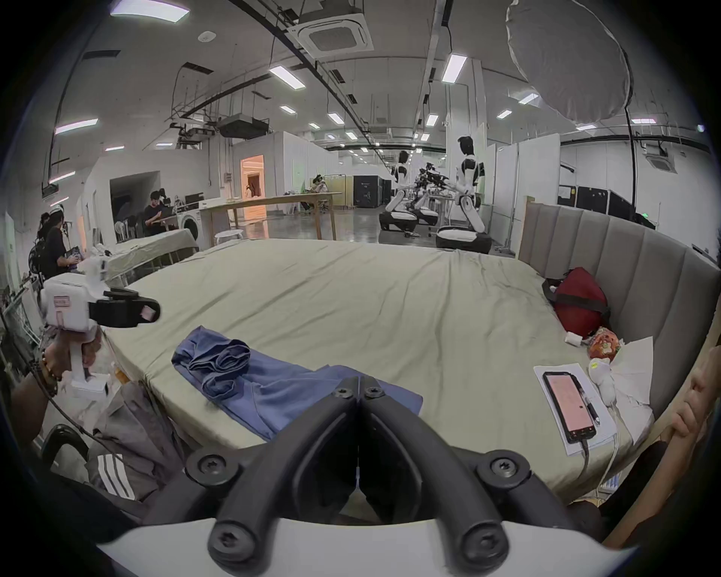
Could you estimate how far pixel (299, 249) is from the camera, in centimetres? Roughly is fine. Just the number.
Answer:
108
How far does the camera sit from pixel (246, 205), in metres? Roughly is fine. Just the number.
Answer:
2.03
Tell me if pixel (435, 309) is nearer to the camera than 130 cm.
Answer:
yep
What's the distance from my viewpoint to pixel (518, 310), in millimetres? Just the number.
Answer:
517
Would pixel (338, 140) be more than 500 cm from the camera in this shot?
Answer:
yep
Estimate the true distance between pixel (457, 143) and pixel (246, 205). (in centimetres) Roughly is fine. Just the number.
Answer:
536
